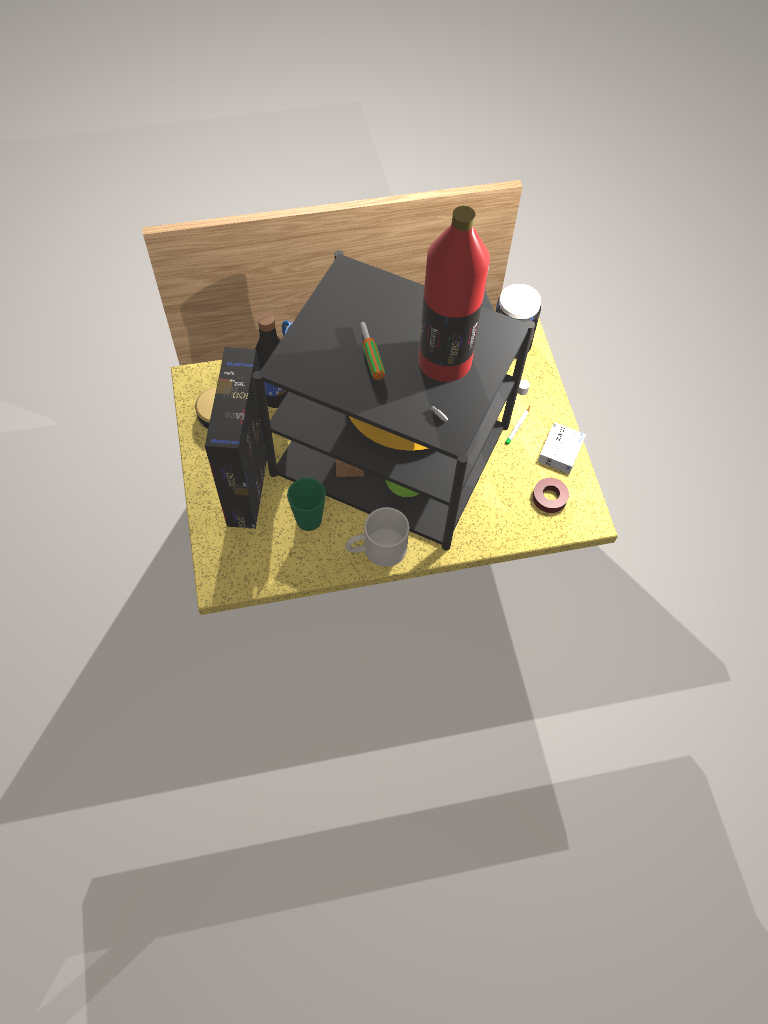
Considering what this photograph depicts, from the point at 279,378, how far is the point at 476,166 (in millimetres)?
2185

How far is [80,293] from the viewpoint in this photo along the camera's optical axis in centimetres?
298.6

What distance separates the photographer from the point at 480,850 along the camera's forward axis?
86.29 inches

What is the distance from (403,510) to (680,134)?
2482mm

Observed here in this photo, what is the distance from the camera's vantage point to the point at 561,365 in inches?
113.84

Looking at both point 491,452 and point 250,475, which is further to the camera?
point 491,452

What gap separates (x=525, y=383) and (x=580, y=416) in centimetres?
103.3

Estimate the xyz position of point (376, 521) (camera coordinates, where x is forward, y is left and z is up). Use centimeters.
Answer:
(164.1, 1.3, -1.7)

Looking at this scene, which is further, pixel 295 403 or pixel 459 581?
pixel 459 581

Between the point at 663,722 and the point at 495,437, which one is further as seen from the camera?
the point at 663,722

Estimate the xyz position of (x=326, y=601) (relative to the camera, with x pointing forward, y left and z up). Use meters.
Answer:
(2.489, 0.157, -0.244)

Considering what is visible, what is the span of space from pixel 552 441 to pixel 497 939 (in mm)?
1174

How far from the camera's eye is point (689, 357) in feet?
9.58

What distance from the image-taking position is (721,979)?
2072mm

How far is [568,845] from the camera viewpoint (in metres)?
2.20

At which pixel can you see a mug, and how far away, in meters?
(385, 533), 1.670 meters

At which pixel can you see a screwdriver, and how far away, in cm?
[372, 354], 146.0 cm

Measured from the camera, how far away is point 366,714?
2.34 m

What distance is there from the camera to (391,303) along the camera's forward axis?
1.54 m
